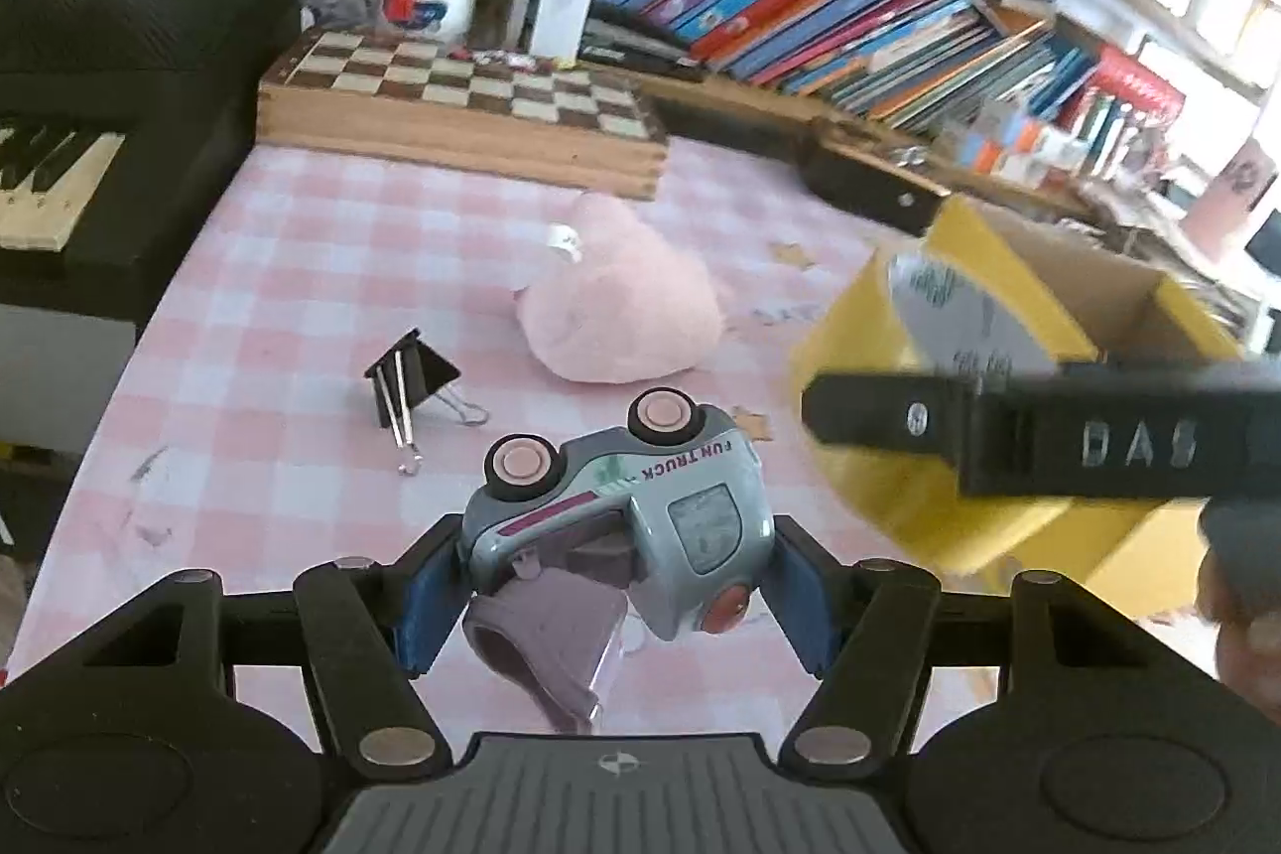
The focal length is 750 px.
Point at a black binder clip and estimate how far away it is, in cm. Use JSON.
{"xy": [412, 372], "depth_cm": 28.0}
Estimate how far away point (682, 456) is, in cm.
12.3
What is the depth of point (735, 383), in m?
0.387
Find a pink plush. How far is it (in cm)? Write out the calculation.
Pixel: (621, 306)
Edges: (565, 378), (667, 242)
Apparent span = sqrt((667 - 565)**2 + (378 - 242)**2) = 170 px
Physical span ~ 7.7 cm
Distance = focal length * physical span / apparent span = 750 * 7.7 / 170 = 34.0 cm
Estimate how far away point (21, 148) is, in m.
0.347
